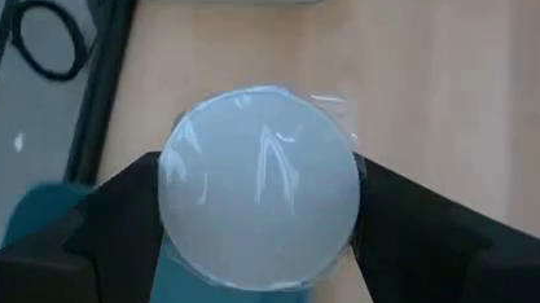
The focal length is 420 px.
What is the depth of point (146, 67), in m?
0.369
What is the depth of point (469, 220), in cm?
6.8
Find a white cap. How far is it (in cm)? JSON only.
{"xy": [259, 202], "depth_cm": 9.0}
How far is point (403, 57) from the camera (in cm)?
30.1
